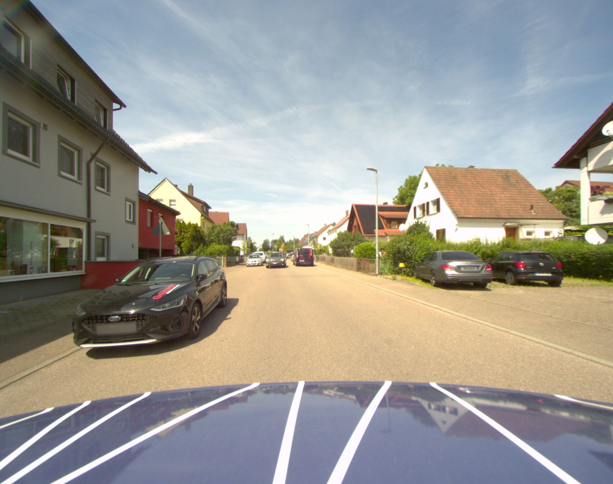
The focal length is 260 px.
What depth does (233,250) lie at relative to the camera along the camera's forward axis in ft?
103

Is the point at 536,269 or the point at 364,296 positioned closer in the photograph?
the point at 364,296

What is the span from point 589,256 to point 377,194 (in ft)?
33.8

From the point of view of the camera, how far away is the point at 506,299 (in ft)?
27.3

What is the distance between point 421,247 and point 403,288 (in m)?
3.88

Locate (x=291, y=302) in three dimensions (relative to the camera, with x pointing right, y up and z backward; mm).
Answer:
(-512, -2005, -8364)

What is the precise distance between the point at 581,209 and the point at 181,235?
29954 millimetres

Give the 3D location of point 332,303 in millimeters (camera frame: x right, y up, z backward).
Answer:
(820, -1988, -8219)

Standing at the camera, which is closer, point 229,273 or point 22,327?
point 22,327

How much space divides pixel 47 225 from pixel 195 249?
18857mm

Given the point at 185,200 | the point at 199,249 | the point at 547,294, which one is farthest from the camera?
the point at 185,200

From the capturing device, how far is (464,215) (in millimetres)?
19918

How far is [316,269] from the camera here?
23331mm

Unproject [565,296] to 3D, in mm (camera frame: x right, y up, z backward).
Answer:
(8919, -1907, -8919)

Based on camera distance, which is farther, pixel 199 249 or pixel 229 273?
pixel 199 249

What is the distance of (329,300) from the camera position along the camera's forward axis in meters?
8.61

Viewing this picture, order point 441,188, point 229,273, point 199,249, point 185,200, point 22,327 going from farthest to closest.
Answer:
point 185,200 → point 199,249 → point 441,188 → point 229,273 → point 22,327

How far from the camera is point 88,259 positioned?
10.4 m

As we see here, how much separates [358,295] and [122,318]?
7.72 metres

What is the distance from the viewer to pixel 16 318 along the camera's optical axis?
6.08m

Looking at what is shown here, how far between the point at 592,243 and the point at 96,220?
23542mm

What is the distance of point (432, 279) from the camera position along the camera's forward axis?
1058 centimetres

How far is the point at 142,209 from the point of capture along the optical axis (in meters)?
15.3
